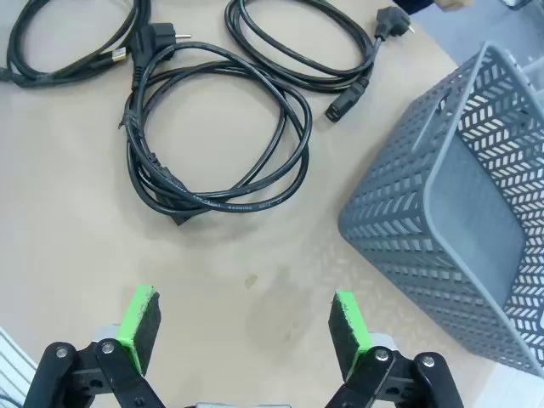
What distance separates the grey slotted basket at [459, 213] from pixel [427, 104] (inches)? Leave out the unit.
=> 5.6
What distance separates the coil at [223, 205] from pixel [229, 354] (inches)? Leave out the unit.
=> 4.9
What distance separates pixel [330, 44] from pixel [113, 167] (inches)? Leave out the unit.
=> 9.9
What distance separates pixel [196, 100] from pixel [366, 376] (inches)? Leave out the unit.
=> 9.8
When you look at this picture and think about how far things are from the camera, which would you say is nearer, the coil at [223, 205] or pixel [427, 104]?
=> coil at [223, 205]
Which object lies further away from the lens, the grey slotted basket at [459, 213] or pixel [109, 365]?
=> grey slotted basket at [459, 213]
